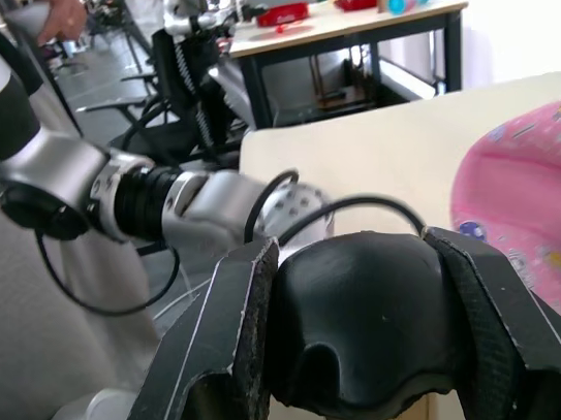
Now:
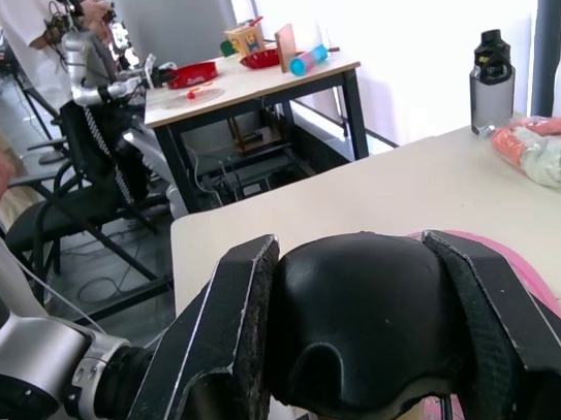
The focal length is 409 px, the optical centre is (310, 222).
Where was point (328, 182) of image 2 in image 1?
[420, 109]
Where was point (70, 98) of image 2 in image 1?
[162, 26]
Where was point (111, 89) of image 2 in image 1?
[201, 19]
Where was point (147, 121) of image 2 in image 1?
[232, 51]
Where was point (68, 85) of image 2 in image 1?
[162, 13]
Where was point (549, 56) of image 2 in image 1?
out of view
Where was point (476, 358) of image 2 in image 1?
on the gripper
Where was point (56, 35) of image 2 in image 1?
out of view
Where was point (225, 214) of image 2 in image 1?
[301, 133]
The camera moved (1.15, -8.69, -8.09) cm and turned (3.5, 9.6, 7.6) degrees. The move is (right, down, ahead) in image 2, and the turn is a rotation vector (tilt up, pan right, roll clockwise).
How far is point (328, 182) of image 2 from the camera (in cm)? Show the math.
Same point in image 1: (420, 109)
Lens distortion: small
Corrected for the turn = (420, 109) rotated by (-3.5, -9.6, -7.6) degrees = (335, 130)
Parallax in y = 130 − 182 = -52 px
Pixels from centre = 130 − 222 = -92 px
Depth = (focal length × move down − pixels from centre × move ahead) ÷ parallax = (409 × (-8.69) − (-92) × (-8.09)) ÷ (-52) = (-3554.21 − 744.28) ÷ (-52) = -4298.49 ÷ (-52) = 82.7 cm
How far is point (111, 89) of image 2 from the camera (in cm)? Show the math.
Same point in image 1: (201, 19)
Lens distortion: small
Corrected for the turn = (201, 19) rotated by (-3.5, -9.6, -7.6) degrees = (102, 58)
Parallax in y = 58 − 89 = -31 px
Pixels from centre = 58 − 222 = -164 px
Depth = (focal length × move down − pixels from centre × move ahead) ÷ parallax = (409 × (-8.69) − (-164) × (-8.09)) ÷ (-31) = (-3554.21 − 1326.76) ÷ (-31) = -4880.97 ÷ (-31) = 157.5 cm
